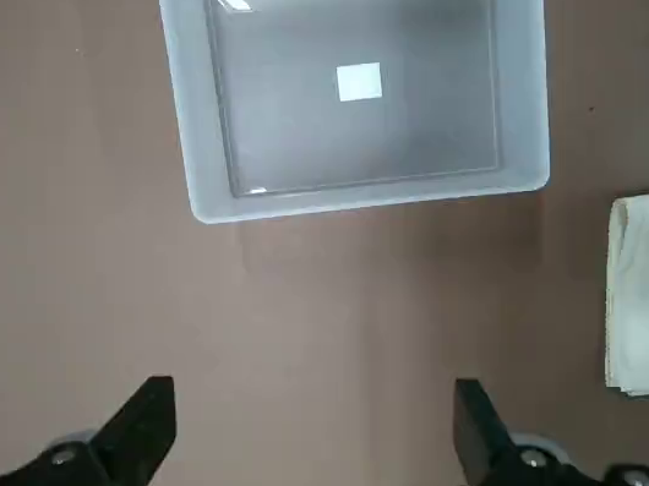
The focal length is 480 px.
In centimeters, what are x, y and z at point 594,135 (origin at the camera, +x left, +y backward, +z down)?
(-29.4, -50.0, -11.7)

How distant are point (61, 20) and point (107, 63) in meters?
0.064

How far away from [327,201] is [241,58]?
19.1cm

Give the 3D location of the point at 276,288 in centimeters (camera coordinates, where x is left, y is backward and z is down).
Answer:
(5.5, -55.1, 5.2)

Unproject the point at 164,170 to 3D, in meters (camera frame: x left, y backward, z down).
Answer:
(0.178, -0.533, -0.081)

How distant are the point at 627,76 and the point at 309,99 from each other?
1.121ft

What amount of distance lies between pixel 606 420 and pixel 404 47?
49.7cm

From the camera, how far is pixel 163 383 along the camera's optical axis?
0.476 feet

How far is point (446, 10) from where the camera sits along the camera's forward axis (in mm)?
487

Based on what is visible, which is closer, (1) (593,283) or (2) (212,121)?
(2) (212,121)

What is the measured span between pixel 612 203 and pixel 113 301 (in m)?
0.580

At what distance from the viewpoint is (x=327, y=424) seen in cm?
57.9

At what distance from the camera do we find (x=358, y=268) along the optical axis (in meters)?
0.542

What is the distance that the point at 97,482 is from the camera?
8.7cm

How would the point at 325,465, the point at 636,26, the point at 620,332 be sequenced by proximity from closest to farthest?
the point at 636,26 < the point at 620,332 < the point at 325,465

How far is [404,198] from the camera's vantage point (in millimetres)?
424

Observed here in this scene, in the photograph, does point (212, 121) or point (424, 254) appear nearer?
point (212, 121)

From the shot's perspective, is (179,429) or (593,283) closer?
(593,283)

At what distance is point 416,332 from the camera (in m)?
0.552

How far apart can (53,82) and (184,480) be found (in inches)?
19.45

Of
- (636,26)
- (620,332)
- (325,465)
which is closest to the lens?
(636,26)

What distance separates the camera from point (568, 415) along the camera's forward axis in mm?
560

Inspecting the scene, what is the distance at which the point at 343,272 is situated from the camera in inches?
21.41
